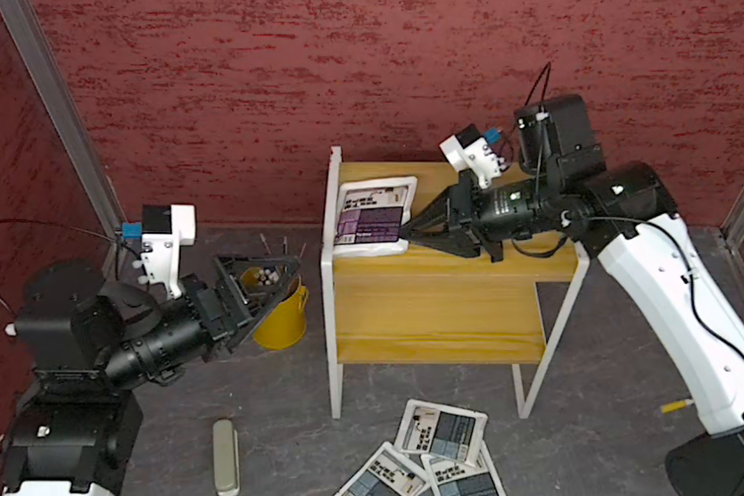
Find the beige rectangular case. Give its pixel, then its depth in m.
(227, 446), 0.912 m
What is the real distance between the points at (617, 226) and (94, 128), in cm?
92.3
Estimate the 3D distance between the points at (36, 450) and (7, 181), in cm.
61.6
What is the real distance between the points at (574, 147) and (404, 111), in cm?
51.8
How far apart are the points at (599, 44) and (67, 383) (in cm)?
86.0
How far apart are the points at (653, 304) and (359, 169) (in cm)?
43.6
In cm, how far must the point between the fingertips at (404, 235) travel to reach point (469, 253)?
8.2
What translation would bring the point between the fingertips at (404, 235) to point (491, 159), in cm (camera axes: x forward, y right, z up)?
-1.9, 9.5, 8.2
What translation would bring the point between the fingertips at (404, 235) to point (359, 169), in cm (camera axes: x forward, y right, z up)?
11.9, -5.7, 9.7
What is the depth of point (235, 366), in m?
1.042
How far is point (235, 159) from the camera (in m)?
1.153
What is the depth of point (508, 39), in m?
0.967
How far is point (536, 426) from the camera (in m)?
0.977
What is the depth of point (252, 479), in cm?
92.1
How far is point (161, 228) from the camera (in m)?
0.580
